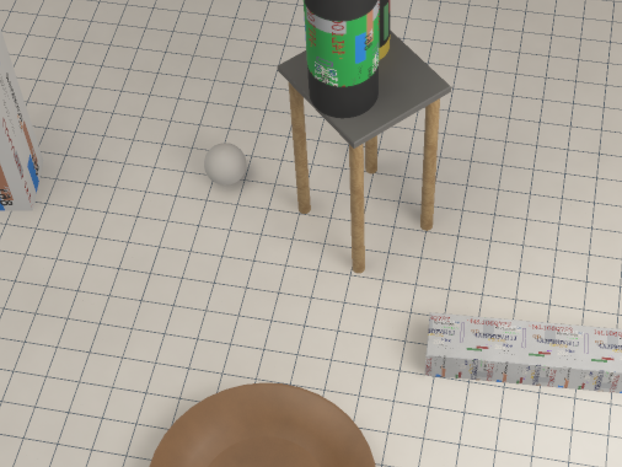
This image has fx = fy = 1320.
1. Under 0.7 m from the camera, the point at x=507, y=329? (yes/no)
no
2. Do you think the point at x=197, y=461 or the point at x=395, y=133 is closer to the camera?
the point at x=197, y=461
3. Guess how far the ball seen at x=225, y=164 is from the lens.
approximately 1.311 m
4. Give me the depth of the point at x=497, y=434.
approximately 1.169 m
